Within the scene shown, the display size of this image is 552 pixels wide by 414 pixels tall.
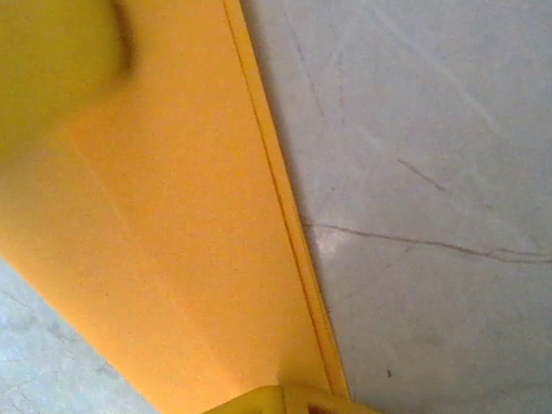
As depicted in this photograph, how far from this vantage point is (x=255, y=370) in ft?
0.299

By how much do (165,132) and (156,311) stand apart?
40 millimetres

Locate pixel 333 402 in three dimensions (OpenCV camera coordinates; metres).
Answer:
(0.010, 0.032, 0.080)

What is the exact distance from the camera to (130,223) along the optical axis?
9.6 centimetres

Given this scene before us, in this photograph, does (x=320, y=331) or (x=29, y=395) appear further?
(x=29, y=395)

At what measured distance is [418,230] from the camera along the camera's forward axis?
0.214ft

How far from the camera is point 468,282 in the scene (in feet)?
0.210

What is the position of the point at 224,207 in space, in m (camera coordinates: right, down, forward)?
(-0.008, 0.000, 0.081)

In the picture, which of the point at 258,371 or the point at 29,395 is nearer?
the point at 258,371

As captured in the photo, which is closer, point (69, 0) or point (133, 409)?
point (69, 0)

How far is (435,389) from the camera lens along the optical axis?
2.86 inches

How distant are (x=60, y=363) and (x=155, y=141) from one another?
9.0cm

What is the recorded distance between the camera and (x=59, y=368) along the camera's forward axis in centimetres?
14.2

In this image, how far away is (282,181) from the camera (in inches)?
2.88

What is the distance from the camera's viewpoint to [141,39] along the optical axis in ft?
0.253

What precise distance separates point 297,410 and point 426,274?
1.20 inches

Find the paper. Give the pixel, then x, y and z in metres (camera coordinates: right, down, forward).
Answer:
(186, 212), at (-0.015, 0.001, 0.086)
